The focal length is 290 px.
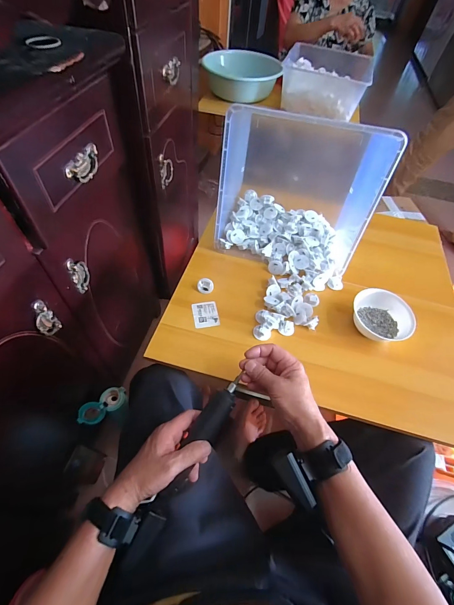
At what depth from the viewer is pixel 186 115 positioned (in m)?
0.809

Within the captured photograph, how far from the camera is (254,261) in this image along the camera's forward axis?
2.209 feet

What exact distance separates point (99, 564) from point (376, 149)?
757 mm

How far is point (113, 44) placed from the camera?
0.472 meters

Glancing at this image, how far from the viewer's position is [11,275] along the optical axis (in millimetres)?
418

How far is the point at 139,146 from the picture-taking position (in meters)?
0.640

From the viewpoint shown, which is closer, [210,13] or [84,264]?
[84,264]

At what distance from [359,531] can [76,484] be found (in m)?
0.698

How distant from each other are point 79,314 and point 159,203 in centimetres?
34.7

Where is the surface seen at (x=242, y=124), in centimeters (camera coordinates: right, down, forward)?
(3.0, -34.5, 57.1)

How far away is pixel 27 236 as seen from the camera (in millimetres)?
449

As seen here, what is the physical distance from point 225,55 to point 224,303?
0.969 meters

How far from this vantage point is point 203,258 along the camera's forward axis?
66.9cm

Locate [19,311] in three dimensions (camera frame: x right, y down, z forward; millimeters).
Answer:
(-320, 14, 454)

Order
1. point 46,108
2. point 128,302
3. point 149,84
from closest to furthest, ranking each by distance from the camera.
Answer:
point 46,108 < point 149,84 < point 128,302

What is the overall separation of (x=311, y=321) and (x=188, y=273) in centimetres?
27.8

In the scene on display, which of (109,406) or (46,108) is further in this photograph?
(109,406)

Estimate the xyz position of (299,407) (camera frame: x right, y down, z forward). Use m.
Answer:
(0.098, 0.142, 0.398)

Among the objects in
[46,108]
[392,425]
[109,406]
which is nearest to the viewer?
[46,108]

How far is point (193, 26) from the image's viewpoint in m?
0.694

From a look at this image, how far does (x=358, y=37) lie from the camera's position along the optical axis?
1.160 meters

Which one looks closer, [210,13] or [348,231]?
[348,231]

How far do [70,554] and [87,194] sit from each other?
53.0 cm
